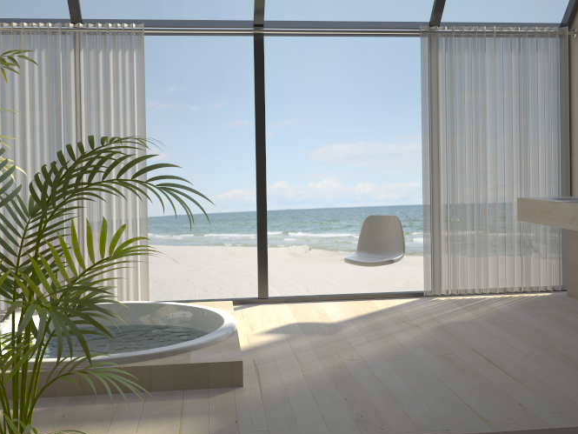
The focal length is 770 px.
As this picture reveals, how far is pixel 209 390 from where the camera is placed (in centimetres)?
369

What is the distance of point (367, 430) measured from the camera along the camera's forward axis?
10.2ft

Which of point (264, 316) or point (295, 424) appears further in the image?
point (264, 316)

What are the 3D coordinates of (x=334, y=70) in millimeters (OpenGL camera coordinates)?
(951, 3071, -16025)

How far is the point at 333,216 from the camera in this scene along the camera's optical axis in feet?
53.3

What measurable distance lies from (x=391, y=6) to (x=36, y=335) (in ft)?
48.1

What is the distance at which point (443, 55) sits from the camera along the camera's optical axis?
582 centimetres

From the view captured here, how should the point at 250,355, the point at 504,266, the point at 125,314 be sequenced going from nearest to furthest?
1. the point at 250,355
2. the point at 125,314
3. the point at 504,266

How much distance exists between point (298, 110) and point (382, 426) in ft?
43.7

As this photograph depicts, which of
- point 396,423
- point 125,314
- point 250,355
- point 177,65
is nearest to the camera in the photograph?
point 396,423

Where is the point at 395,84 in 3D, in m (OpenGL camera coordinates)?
(2.24, 2.77, -15.97)

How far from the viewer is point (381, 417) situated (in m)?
3.25

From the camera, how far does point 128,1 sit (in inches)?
606

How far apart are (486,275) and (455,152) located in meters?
0.99

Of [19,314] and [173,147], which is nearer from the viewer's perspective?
[19,314]

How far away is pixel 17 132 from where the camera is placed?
556 cm

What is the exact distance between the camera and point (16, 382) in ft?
6.82

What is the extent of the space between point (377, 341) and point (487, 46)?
2.64m

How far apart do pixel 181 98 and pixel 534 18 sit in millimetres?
7418

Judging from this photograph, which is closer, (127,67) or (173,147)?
(127,67)

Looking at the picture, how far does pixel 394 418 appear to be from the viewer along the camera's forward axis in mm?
3220

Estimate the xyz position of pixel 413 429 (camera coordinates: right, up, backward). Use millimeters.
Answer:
(494, -840, -3090)

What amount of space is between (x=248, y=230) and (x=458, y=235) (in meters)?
10.5
